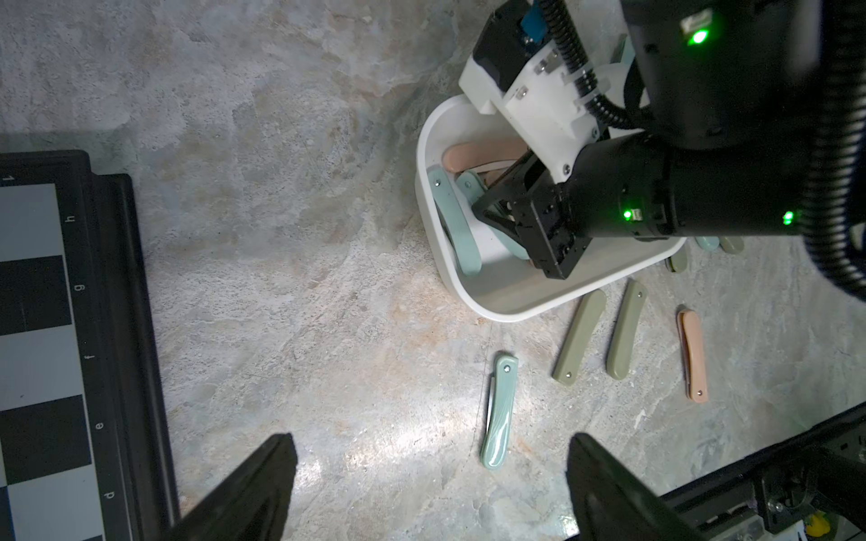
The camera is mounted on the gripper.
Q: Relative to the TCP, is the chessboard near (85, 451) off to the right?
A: Nope.
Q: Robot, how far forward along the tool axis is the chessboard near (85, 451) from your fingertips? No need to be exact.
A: 5 centimeters.
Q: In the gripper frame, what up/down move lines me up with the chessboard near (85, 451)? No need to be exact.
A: Down 8 centimeters.
